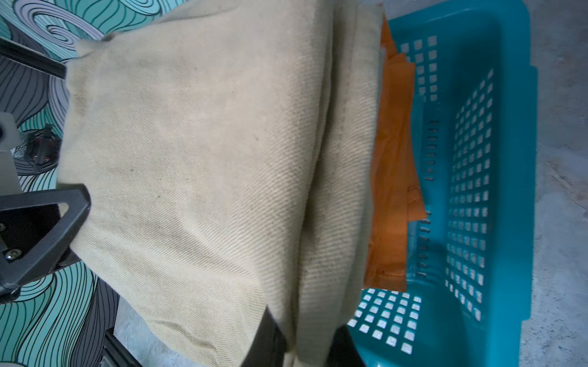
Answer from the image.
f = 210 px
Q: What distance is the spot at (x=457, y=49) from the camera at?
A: about 17.7 centimeters
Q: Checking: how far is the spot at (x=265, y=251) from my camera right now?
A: about 7.3 centimeters
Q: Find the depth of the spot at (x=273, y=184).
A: about 7.5 centimeters
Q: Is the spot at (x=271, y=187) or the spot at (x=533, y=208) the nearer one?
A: the spot at (x=271, y=187)
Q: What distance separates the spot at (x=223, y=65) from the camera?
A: about 10.2 centimeters
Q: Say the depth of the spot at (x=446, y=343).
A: about 15.2 centimeters
